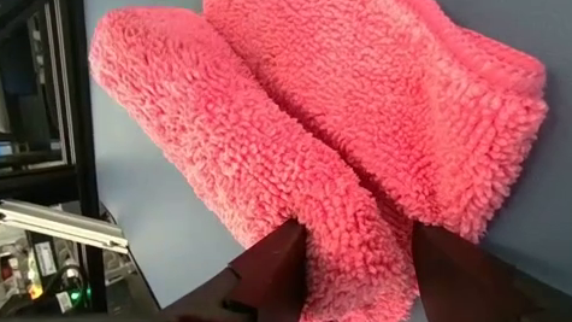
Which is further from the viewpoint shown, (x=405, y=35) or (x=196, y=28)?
(x=196, y=28)

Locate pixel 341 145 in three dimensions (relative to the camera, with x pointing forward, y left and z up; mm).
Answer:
(112, -16, 5)

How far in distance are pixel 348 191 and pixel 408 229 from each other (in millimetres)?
20

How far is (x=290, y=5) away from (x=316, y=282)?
8.4cm

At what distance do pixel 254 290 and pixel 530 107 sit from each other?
0.065m

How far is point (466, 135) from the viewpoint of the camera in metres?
0.083

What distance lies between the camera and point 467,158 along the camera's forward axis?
0.084 metres

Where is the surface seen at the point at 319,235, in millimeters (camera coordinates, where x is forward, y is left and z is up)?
(93, -8, -18)

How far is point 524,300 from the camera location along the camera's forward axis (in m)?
0.058

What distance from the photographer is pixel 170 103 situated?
117 millimetres

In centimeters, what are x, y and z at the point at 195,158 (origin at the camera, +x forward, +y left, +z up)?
(11.3, 2.5, 0.1)

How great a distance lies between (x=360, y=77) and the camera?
107 mm

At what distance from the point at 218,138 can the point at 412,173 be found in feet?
0.173

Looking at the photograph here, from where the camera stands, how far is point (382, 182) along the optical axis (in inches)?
4.03

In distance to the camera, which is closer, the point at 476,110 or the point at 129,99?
the point at 476,110

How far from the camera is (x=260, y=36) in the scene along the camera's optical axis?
134 mm

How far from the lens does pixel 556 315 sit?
2.12 inches

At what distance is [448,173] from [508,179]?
0.52 inches

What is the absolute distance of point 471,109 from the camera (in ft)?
0.266
